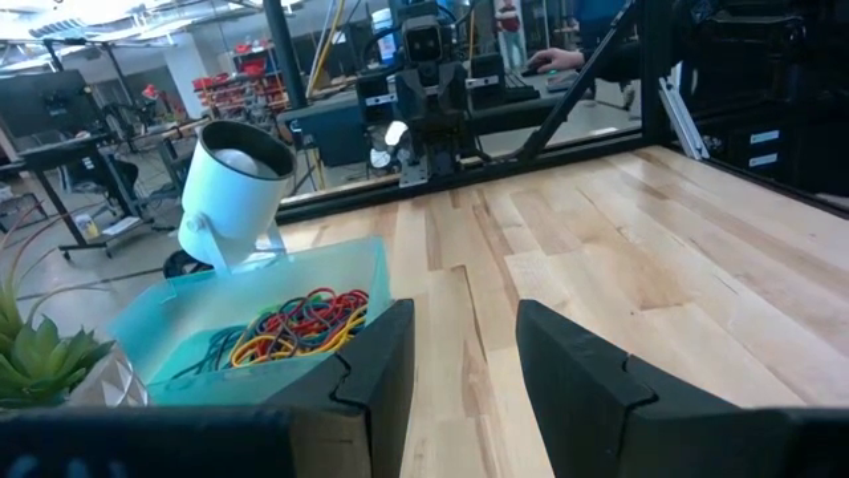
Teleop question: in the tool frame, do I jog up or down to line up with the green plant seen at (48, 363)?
Down

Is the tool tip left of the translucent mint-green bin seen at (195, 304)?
No

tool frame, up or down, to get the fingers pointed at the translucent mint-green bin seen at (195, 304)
Down

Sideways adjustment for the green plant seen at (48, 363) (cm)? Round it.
Left 18 cm

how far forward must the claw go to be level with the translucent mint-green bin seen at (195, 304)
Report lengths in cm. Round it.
27 cm

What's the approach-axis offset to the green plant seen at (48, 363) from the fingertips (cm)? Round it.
6 cm

